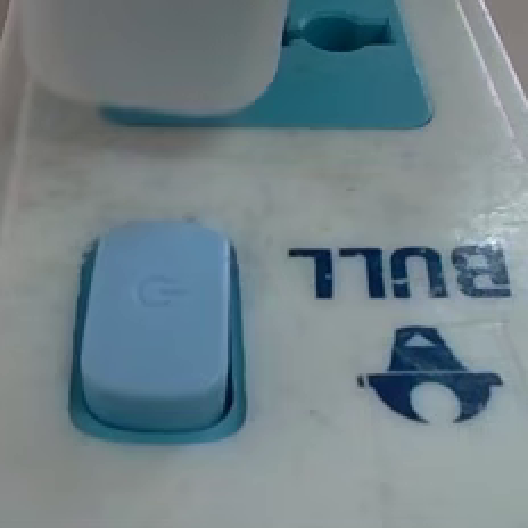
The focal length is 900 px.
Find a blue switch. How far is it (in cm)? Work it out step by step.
Pixel: (155, 340)
Edges: (82, 321), (230, 331)
Span in pixels = sqrt((230 - 82)**2 + (331 - 321)**2) = 148 px
Physical span ~ 1.1 cm
Distance = focal length * physical span / span in pixels = 900 * 1.1 / 148 = 6.7 cm
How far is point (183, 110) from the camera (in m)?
0.08
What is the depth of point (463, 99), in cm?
9.3
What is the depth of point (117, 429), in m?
0.07
